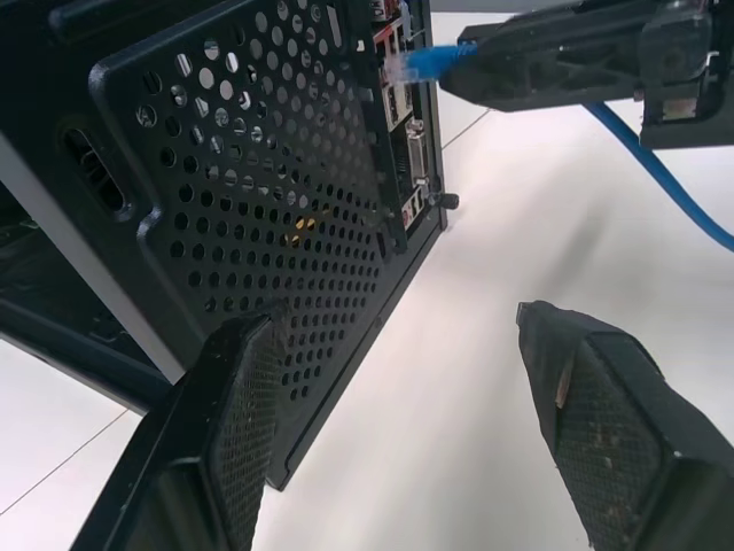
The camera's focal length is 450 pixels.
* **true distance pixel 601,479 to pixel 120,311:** 11.1 centimeters.
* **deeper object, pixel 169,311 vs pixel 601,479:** Pixel 169,311.
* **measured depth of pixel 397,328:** 24.2 centimeters.
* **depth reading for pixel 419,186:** 24.9 centimeters.
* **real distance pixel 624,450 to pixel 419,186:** 20.1 centimeters.
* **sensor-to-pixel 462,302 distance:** 24.6 centimeters.
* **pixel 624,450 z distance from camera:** 6.3 centimeters.
